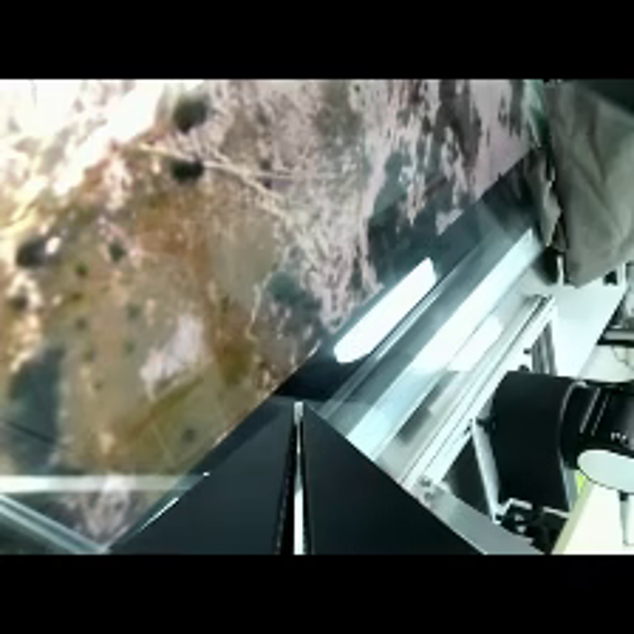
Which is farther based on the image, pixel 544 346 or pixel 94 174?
pixel 544 346

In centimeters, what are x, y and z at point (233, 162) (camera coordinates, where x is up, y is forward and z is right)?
(10.1, 41.5, -3.8)

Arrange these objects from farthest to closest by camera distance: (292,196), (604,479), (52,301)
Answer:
1. (604,479)
2. (292,196)
3. (52,301)

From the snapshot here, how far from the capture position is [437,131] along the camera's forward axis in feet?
1.973

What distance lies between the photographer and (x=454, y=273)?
656 mm

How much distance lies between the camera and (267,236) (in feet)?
1.465

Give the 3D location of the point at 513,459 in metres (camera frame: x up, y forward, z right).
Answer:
(-0.135, 0.694, 0.223)

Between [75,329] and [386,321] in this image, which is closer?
[75,329]

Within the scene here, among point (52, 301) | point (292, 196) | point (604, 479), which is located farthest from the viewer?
point (604, 479)

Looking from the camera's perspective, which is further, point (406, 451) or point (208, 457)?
point (406, 451)

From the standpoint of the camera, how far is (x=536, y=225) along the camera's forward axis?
0.797 m

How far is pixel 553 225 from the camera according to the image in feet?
2.621

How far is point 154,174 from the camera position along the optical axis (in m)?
0.370

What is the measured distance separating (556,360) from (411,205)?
375 millimetres

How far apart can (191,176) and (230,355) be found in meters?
0.115

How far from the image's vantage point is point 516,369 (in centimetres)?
73.5

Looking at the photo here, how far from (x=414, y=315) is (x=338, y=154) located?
6.99 inches

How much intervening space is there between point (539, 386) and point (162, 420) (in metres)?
0.430

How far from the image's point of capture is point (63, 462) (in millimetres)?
349

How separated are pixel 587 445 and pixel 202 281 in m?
0.414

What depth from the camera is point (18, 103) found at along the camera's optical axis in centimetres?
30.9

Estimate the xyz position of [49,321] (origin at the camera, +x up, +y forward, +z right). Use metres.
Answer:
(0.003, 0.332, -0.120)

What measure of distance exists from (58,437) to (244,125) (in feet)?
0.702
